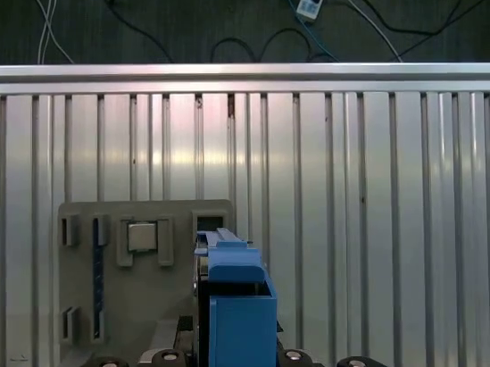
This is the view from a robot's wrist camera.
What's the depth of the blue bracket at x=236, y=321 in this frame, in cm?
That's 11.3 cm.
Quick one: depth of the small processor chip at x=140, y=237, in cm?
It's about 41.1 cm away.
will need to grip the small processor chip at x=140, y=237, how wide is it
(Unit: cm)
Around 3.3 cm, I'd say.
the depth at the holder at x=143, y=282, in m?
Somewhere near 0.418 m.
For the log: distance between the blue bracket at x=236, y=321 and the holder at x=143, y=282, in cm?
My estimate is 32.2 cm.
